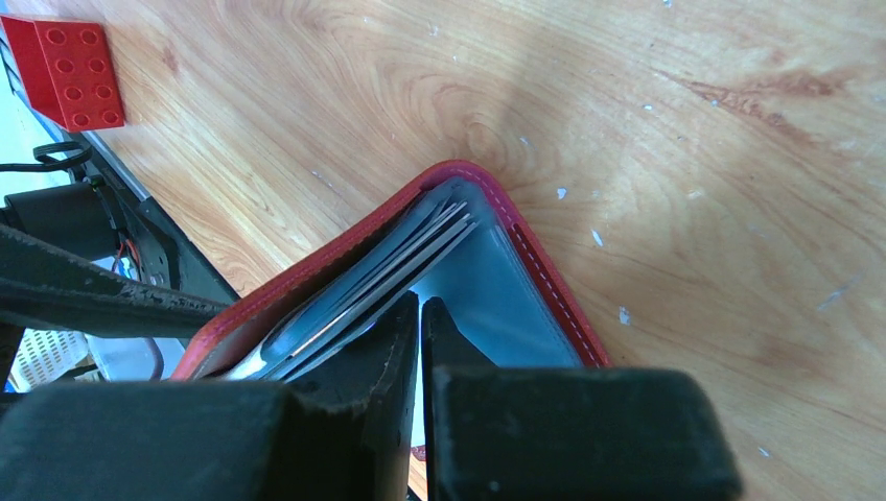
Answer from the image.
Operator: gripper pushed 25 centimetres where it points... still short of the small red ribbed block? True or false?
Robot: false
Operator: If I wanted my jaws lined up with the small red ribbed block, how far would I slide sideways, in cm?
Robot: left 22.1 centimetres
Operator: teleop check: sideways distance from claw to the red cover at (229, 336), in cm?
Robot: left 4.6 centimetres
